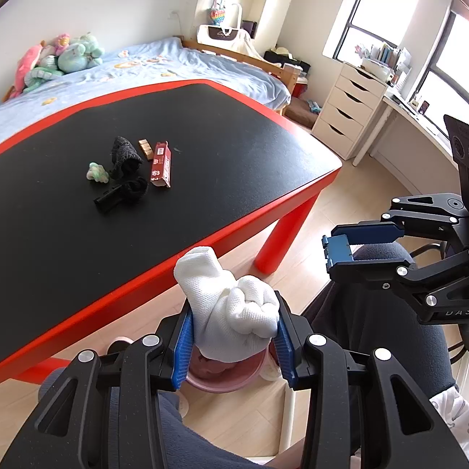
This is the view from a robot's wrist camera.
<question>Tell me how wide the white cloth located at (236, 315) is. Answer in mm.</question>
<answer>roughly 38 mm</answer>
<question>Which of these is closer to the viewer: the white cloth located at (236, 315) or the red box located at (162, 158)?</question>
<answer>That's the white cloth.</answer>
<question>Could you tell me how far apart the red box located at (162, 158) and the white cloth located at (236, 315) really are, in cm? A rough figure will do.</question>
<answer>Best guess: 25 cm.</answer>
